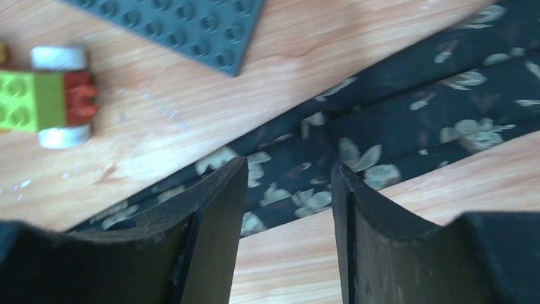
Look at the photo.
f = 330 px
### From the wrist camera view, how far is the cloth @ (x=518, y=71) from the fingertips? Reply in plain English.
Right now, the cloth is 12.7cm from the gripper tips.

